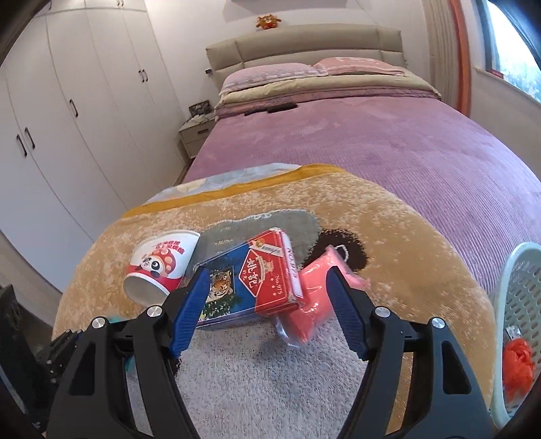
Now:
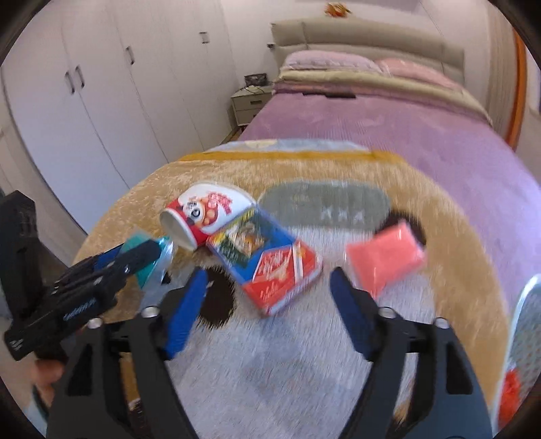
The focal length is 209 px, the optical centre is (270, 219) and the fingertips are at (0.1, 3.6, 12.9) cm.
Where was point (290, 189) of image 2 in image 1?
[214, 234]
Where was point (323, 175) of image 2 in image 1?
[246, 210]
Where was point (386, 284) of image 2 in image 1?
[318, 323]
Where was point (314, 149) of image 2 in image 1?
[239, 181]
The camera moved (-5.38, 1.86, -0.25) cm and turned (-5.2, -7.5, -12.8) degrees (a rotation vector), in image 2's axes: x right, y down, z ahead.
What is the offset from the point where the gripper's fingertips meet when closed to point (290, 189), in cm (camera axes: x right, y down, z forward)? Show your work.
Match in image 1: (214, 234)
Lens distortion: small
Corrected for the turn = (214, 234) rotated by (5.2, 7.5, 12.8) degrees = (243, 206)
Shift in x = 243 - 290 = -47 px
Pixels from centre = 243 - 270 = -27 px
Depth = (focal length × move right - pixels from centre × move ahead) / shift = (209 × (-5.38) - (-27) × (-0.25)) / (-47) = (-1124.42 - 6.75) / (-47) = -1131.17 / (-47) = 24.1 cm
Right of the camera = (x - centre x) × depth / focal length = (290 - 270) × 24.1 / 209 = 2.3 cm
Down from the camera = (y - centre y) × depth / focal length = (189 - 219) × 24.1 / 209 = -3.5 cm
Offset = (right, down, depth) - fingertips = (2.3, -3.5, 24.1) - (0.1, 3.6, 12.9) = (2.2, -7.1, 11.2) cm
Would closing now pinch that exact spot? no
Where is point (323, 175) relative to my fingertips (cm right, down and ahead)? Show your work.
Match in image 1: (246, 210)
Lens distortion: small
Corrected for the turn = (246, 210) rotated by (5.2, 7.5, 12.8) degrees = (278, 189)
Shift in x = 278 - 323 = -45 px
Pixels from centre = 278 - 270 = 8 px
Depth = (focal length × move right - pixels from centre × move ahead) / shift = (209 × (-5.38) - 8 × (-0.25)) / (-45) = (-1124.42 - (-2)) / (-45) = -1122.42 / (-45) = 24.9 cm
Right of the camera ≈ 6.6 cm
Down from the camera ≈ -5.4 cm
Offset = (right, down, depth) - fingertips = (6.6, -5.4, 24.9) - (0.1, 3.6, 12.9) = (6.5, -9.0, 12.0) cm
Would closing now pinch that exact spot? no
